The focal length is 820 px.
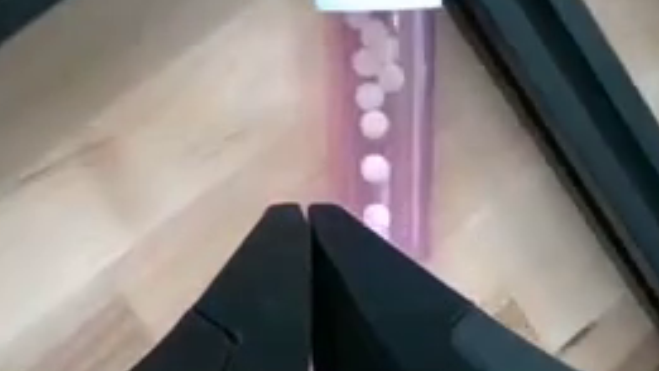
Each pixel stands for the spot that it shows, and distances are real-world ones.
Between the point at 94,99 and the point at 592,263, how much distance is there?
131 millimetres

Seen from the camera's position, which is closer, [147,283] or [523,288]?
[147,283]

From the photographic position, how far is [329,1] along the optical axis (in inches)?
7.09

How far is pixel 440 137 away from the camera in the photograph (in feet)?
0.662

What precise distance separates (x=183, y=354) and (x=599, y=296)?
6.90 inches

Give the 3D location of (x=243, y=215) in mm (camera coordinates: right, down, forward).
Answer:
(-20, 7, 192)

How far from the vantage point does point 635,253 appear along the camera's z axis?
0.204 m

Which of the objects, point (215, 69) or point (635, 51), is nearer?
point (215, 69)

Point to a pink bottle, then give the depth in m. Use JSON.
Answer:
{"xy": [382, 97], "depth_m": 0.191}

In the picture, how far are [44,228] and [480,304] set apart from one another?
10.8 centimetres

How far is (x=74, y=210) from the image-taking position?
18.1cm

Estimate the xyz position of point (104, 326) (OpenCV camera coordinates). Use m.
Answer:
(-0.052, 0.032, 0.188)

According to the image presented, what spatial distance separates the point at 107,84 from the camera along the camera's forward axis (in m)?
0.177

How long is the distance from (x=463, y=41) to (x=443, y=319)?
134 millimetres

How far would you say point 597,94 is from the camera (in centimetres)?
19.1

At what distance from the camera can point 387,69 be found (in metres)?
0.189

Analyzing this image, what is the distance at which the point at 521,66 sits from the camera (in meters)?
0.187

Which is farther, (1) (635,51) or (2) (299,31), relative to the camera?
(1) (635,51)
